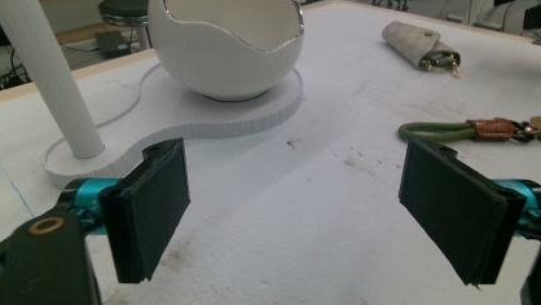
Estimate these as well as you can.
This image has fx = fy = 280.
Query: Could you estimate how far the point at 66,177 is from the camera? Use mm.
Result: Approx. 182 mm
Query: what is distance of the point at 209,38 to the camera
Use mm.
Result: Approx. 195 mm
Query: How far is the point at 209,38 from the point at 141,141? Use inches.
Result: Approx. 3.7 in
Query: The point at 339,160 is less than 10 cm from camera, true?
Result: No
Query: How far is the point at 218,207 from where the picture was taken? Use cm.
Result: Approx. 18.2 cm
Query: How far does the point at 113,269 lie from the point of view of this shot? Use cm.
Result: Approx. 14.5 cm
